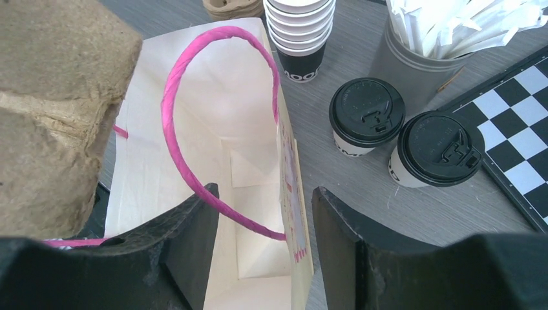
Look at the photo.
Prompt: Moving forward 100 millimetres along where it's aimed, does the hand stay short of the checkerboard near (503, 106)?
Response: Yep

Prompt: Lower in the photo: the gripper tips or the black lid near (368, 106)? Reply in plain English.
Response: The gripper tips are lower in the photo.

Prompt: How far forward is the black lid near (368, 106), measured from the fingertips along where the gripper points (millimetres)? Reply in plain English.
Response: For the fingertips to be even with the black lid near (368, 106), the arm must advance 180 millimetres.

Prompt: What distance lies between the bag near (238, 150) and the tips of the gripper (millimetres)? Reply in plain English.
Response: The bag near (238, 150) lies roughly 322 millimetres from the fingertips.

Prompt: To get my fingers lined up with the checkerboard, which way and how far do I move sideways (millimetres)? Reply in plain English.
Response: Compared with the fingertips, the checkerboard sits off to the side by 346 millimetres right.

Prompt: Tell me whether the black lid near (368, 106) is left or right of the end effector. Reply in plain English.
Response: Compared with the jaws, the black lid near (368, 106) is off to the right.

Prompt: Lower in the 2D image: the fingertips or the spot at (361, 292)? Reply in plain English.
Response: In the 2D image, the spot at (361, 292) appears lower than the fingertips.

